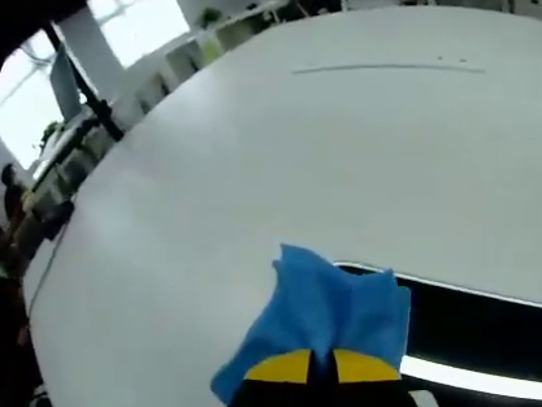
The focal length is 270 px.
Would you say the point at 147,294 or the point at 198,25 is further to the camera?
the point at 198,25

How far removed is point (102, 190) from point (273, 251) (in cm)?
42.0

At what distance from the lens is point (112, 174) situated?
0.47 m

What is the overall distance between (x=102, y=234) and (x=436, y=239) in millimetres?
385

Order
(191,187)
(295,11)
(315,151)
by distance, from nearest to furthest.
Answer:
(315,151), (191,187), (295,11)

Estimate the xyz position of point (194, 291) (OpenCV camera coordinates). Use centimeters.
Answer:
(-5.9, 6.4, 19.2)

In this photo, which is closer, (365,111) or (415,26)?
(365,111)

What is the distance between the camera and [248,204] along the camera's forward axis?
23.2 cm

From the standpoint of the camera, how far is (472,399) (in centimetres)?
7.3

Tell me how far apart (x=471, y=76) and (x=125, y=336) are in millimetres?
463

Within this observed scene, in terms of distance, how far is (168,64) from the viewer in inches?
145.77

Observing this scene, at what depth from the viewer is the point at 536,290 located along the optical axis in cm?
9.0

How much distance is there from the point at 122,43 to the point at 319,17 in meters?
4.52

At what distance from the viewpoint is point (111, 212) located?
1.176ft

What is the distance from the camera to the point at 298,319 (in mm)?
111

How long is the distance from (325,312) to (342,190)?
0.11m

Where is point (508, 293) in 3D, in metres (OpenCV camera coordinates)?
(0.125, 0.045, 0.099)

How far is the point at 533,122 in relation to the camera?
162 millimetres

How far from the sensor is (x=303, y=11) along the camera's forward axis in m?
3.26

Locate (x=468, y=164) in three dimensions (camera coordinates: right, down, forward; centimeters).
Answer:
(14.6, -3.4, 16.6)

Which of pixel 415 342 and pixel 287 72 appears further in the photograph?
pixel 287 72

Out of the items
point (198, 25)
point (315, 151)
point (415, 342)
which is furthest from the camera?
point (198, 25)

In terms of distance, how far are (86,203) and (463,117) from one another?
60.2cm
